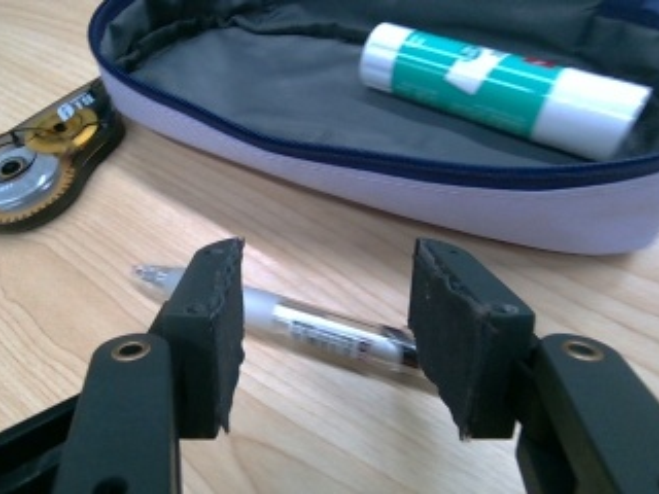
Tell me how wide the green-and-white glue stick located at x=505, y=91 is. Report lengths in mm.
It's about 25 mm across.

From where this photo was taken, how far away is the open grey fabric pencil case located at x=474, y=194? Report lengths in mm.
Roughly 123 mm from the viewpoint.

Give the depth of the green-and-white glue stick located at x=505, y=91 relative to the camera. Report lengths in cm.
The camera is 16 cm from the green-and-white glue stick located at x=505, y=91.

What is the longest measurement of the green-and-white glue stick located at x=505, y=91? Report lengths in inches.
I make the green-and-white glue stick located at x=505, y=91 about 4 in.

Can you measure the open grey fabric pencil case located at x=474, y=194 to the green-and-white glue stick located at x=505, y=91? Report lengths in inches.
2 in or so.

